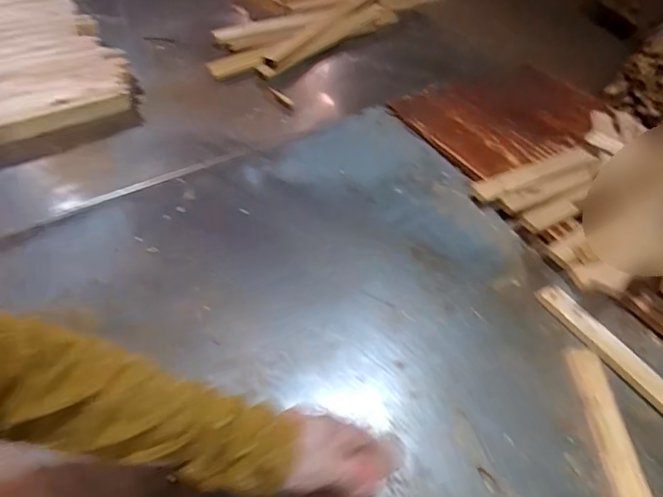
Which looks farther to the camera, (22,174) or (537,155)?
(537,155)

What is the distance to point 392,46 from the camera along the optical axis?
3.879ft

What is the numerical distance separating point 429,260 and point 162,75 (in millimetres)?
717

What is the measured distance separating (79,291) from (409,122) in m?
0.695

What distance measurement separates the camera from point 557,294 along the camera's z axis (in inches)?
28.97

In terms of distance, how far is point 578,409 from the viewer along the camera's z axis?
0.626 m

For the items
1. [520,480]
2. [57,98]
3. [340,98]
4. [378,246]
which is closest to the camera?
[520,480]

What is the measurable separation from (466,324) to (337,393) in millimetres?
230

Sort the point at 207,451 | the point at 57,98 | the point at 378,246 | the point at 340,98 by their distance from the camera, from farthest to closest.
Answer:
the point at 340,98 > the point at 57,98 > the point at 378,246 > the point at 207,451

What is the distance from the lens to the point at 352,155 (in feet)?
2.824

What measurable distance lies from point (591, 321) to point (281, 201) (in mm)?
527

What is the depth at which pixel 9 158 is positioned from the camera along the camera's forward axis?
0.836 meters

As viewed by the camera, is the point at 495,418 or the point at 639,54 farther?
the point at 639,54

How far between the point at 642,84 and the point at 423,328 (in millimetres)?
1505

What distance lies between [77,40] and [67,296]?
2.274 feet

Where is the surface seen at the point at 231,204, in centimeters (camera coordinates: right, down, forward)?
(-17.3, -7.6, 78.8)

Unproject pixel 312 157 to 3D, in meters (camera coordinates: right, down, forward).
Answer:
(-0.035, -0.167, 0.843)

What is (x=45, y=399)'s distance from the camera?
12.69 inches

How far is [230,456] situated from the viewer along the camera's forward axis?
1.203ft

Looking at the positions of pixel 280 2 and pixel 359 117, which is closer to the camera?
pixel 359 117

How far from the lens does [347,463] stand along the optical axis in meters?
0.392

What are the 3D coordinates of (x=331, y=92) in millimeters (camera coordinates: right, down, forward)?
(0, -384, 1134)

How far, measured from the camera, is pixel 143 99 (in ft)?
3.179
